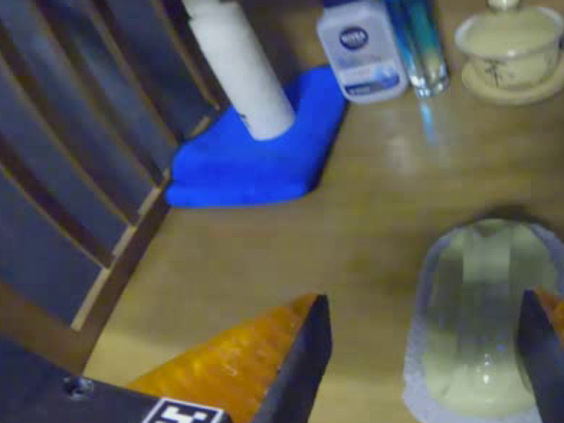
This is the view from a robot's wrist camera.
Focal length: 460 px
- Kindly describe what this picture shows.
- The picture shows a wooden surface beside a slatted wooden frame, holding a folded blue cloth with a white bottle on it, a Nivea bottle, a blue-green bottle, a lidded cup on a saucer and a glossy pale green object, with orange and black gripper fingers in the foreground.
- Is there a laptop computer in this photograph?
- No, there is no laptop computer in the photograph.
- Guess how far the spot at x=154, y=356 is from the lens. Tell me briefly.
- The camera is 28.8 cm from the spot at x=154, y=356.
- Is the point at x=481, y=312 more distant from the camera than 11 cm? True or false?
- True.
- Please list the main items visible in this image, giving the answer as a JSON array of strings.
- ["white cylindrical bottle", "folded blue cloth", "Nivea bottle", "blue-green transparent bottle", "lidded cup on a saucer", "pale green glossy object on a light-coloured base", "wooden slats", "gripper with orange and black fingers"]
